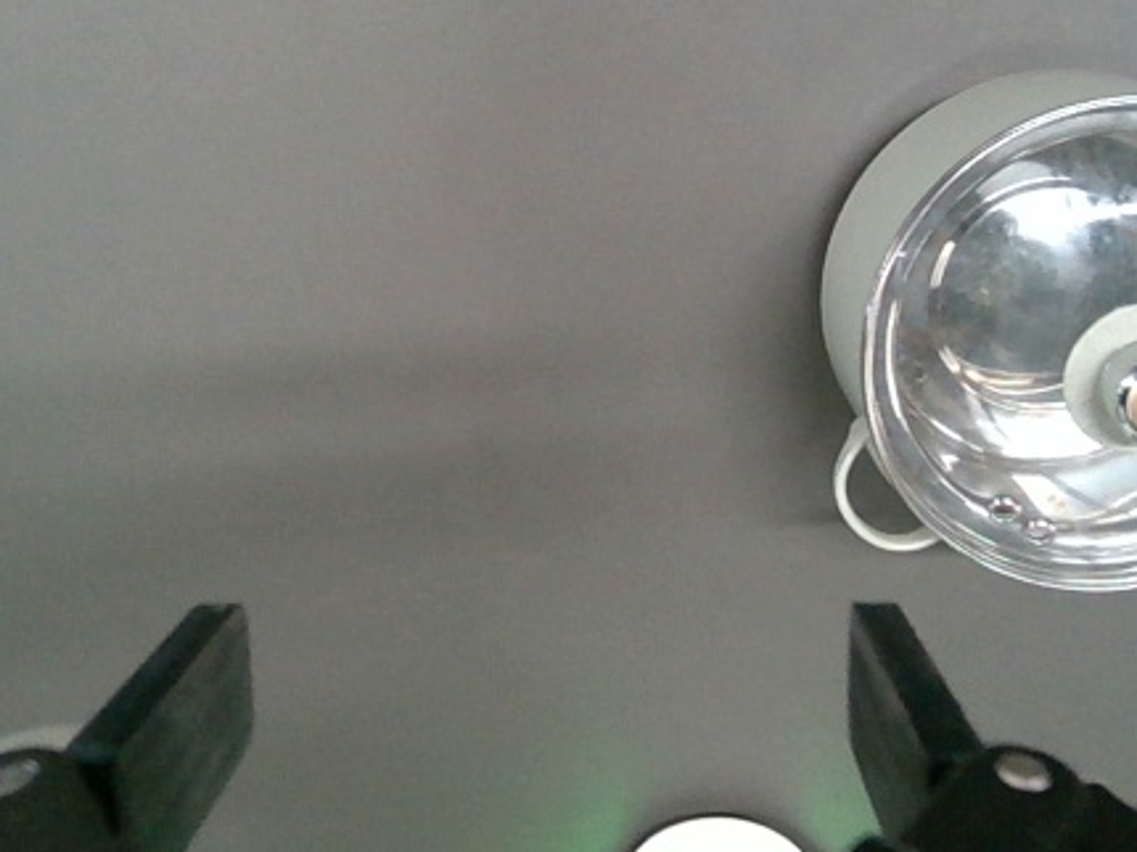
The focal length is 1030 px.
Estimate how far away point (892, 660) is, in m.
0.130
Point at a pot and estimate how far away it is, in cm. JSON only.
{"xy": [1103, 326], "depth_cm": 44.1}
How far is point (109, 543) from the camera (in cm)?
68.2
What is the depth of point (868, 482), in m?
0.623
